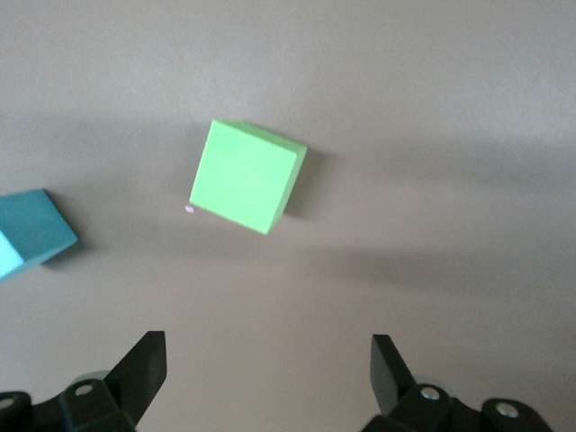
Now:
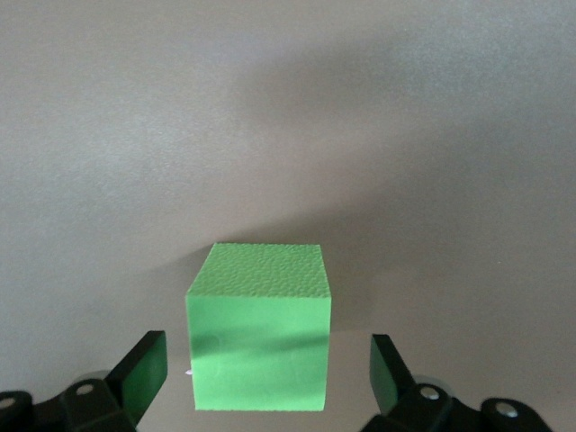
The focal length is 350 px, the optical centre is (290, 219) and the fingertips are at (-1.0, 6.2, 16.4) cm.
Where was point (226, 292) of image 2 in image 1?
[236, 127]
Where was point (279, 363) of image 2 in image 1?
[250, 184]
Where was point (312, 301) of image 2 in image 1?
[284, 152]
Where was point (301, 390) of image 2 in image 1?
[257, 208]
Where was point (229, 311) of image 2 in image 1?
[233, 140]
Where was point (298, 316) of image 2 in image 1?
[272, 159]
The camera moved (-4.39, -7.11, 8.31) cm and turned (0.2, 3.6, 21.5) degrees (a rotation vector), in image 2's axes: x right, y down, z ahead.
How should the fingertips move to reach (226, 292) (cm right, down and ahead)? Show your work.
In image 1: (236, 127)
Lens distortion: small
Corrected for the turn = (236, 127) rotated by (-0.2, -3.6, -21.5) degrees = (183, 158)
Shift in y = 158 - 292 = -134 px
Pixels from centre = 158 - 219 = -61 px
Depth = (focal length · move down - pixels from centre · move ahead) / shift = (350 · (-7.11) - (-61) · 8.31) / (-134) = (-2488.5 - (-506.91)) / (-134) = -1981.59 / (-134) = 14.8 cm
Right of the camera = (x - centre x) · depth / focal length = (226 - 290) · 14.8 / 350 = -2.7 cm
Down from the camera = (y - centre y) · depth / focal length = (292 - 219) · 14.8 / 350 = 3.1 cm
Offset = (right, down, depth) - fingertips = (-2.7, 3.1, 14.8) - (-1.0, 6.2, 16.4) = (-1.7, -3.1, -1.6) cm
If I closed now, would that point be between the fingertips? no
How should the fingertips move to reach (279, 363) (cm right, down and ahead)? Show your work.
In image 1: (250, 184)
Lens distortion: small
Corrected for the turn = (250, 184) rotated by (-0.2, -3.6, -21.5) degrees = (218, 206)
Shift in y = 206 - 363 = -157 px
Pixels from centre = 206 - 219 = -13 px
Depth = (focal length · move down - pixels from centre · move ahead) / shift = (350 · (-7.11) - (-13) · 8.31) / (-157) = (-2488.5 - (-108.03)) / (-157) = -2380.47 / (-157) = 15.2 cm
Right of the camera = (x - centre x) · depth / focal length = (279 - 290) · 15.2 / 350 = -0.5 cm
Down from the camera = (y - centre y) · depth / focal length = (363 - 219) · 15.2 / 350 = 6.3 cm
Offset = (right, down, depth) - fingertips = (-0.5, 6.3, 15.2) - (-1.0, 6.2, 16.4) = (0.5, 0.1, -1.2) cm
If I closed now, would that point be between the fingertips? yes
